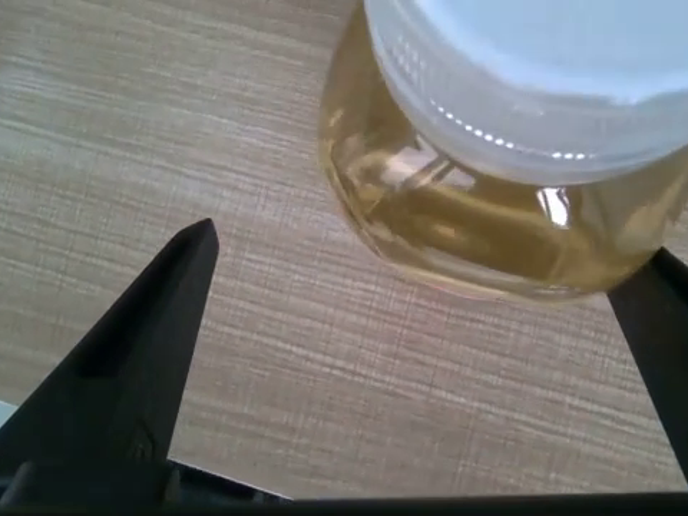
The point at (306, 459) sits 197 millimeters from the camera.
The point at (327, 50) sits 216 millimeters from the camera.
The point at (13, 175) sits 234 millimeters from the camera.
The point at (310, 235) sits 207 millimeters from the camera.
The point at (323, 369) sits 200 millimeters from the camera.
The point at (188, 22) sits 229 millimeters from the camera.
